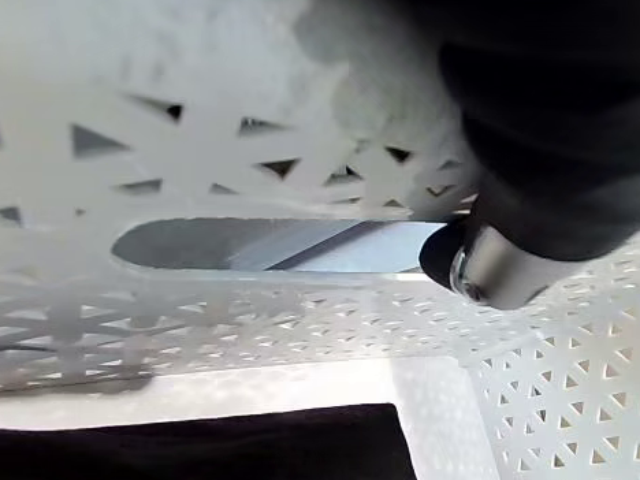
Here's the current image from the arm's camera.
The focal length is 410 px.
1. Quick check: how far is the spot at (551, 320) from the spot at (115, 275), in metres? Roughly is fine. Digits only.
0.18
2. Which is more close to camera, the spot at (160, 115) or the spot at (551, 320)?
spot at (160, 115)
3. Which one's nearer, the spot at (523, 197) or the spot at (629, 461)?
spot at (523, 197)
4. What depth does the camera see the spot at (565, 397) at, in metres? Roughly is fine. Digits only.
0.18
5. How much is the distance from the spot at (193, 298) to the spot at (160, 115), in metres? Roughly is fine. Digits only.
0.05
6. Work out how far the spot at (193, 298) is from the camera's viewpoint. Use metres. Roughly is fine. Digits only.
0.09
